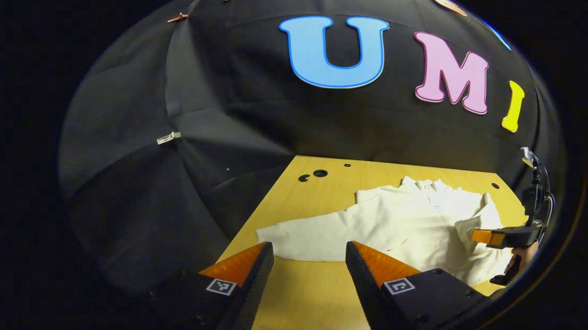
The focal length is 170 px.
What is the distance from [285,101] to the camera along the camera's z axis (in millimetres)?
565

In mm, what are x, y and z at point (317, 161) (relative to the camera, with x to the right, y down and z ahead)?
(101, -18, 726)

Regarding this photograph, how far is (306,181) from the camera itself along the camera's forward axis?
58.3 cm

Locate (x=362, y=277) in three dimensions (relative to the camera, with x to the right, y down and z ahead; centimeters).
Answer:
(4.4, 8.6, 8.3)

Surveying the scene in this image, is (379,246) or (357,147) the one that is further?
(357,147)

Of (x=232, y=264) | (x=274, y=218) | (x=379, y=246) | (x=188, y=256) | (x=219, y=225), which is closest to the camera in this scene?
(x=232, y=264)

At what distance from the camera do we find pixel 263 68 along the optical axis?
48.5 cm

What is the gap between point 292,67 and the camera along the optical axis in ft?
1.508

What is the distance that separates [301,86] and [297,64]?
0.296 feet

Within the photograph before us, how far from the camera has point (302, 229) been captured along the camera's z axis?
38.1cm

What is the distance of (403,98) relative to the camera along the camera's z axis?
1.387 feet

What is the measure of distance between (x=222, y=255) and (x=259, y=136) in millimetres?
533

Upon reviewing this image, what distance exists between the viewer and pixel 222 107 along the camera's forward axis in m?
0.607

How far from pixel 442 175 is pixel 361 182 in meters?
0.394

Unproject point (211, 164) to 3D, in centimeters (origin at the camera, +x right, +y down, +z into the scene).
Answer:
(-34.9, -0.5, 65.7)

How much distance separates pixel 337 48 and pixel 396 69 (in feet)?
0.639

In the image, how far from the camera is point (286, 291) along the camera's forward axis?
22.7 cm

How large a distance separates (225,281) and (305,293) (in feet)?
0.798

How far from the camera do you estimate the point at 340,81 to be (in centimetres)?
45.1

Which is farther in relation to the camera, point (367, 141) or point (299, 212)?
point (367, 141)

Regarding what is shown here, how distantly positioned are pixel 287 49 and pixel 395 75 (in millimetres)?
349

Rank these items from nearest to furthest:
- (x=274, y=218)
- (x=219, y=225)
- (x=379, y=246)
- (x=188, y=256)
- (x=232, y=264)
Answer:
(x=232, y=264)
(x=379, y=246)
(x=274, y=218)
(x=188, y=256)
(x=219, y=225)

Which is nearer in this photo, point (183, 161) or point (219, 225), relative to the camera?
point (183, 161)
